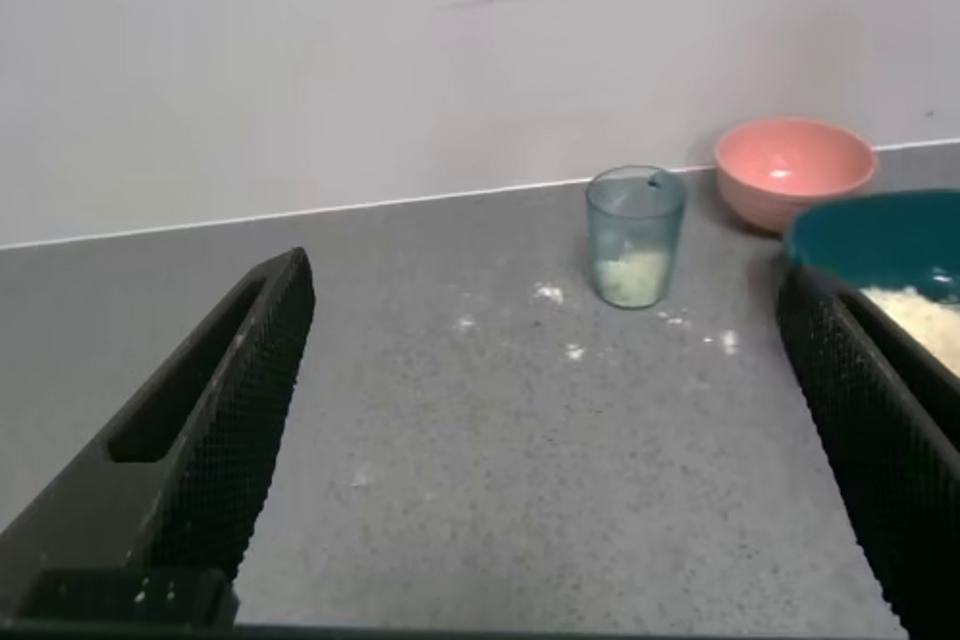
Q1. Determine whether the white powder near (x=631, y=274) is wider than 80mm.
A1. no

